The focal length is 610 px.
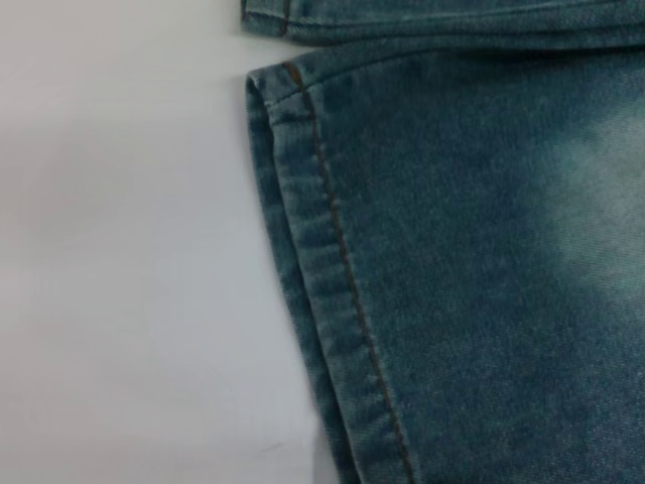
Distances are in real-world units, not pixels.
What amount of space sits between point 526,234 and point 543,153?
30 millimetres

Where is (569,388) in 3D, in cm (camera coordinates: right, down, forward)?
(8.5, 4.8, 20.7)

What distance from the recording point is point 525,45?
0.213 metres

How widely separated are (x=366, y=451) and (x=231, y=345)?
0.059m

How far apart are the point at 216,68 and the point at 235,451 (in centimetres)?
14.0

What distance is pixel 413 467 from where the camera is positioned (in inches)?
8.06

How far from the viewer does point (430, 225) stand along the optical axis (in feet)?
0.713

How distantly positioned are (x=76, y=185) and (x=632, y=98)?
20.2 cm

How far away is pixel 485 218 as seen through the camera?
217 mm

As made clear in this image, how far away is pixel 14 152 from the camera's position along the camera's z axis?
0.754 ft

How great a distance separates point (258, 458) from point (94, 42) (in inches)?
6.50

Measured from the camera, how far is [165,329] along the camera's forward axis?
0.717 feet

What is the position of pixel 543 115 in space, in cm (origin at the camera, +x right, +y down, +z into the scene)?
(8.0, -4.6, 21.9)

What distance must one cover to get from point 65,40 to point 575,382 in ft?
0.730

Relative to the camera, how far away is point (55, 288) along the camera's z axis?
222 mm

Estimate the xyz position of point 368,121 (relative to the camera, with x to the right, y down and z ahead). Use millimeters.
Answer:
(19, -45, 222)

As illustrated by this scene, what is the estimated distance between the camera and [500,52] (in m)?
0.218

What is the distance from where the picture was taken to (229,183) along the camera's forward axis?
0.226 meters
